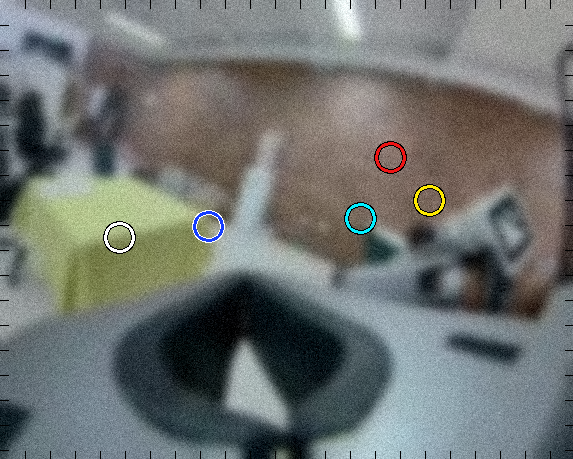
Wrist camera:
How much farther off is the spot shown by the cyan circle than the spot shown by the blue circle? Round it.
169 centimetres
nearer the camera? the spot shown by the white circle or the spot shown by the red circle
The spot shown by the white circle
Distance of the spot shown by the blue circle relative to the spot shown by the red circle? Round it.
226 centimetres
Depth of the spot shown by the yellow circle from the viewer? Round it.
244 centimetres
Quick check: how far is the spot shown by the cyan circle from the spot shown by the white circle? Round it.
255 centimetres
